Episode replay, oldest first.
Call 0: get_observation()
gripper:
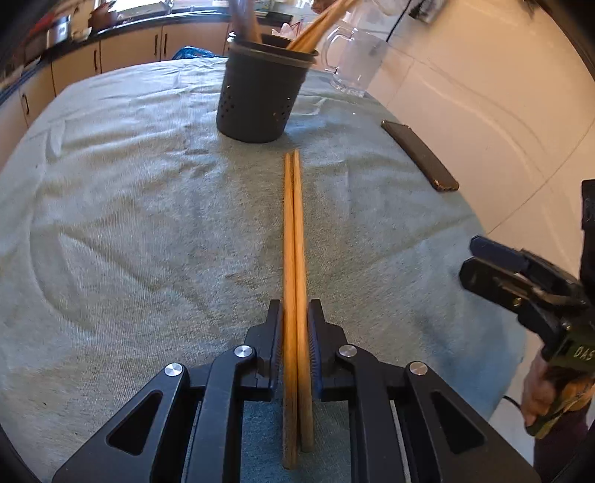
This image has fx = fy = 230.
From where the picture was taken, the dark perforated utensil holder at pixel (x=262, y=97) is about 16.3 cm away.
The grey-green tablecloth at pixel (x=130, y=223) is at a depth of 12.7 cm.
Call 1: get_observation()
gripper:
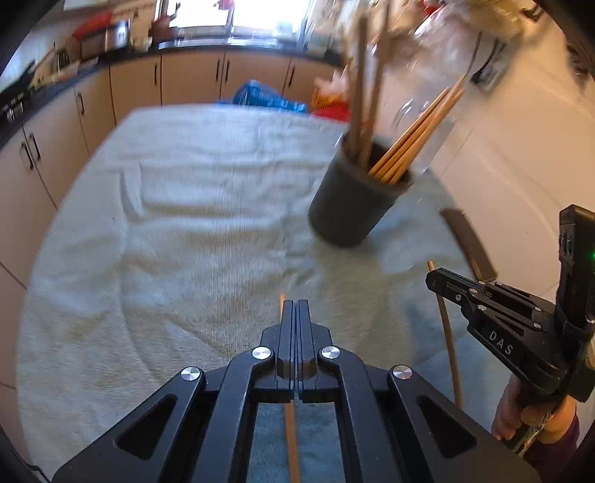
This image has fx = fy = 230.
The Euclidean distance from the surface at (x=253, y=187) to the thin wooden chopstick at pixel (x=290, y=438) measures 27.0 cm.
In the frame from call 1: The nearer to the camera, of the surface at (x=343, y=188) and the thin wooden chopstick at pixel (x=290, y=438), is the thin wooden chopstick at pixel (x=290, y=438).
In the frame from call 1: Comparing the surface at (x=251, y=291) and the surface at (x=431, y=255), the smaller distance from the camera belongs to the surface at (x=251, y=291).
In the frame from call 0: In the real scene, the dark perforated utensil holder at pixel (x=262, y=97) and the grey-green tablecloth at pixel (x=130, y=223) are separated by 14.5 cm, point to point.
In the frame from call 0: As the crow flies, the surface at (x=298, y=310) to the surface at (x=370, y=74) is 48.9 cm.
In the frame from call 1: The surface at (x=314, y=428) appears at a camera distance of 13.9 cm.
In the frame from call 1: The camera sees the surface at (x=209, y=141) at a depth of 31.5 cm.
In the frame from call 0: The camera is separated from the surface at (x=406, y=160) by 29.3 cm.
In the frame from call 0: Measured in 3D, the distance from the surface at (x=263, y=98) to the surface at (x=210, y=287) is 15.7 cm.
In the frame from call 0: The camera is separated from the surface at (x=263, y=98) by 16.4 cm.
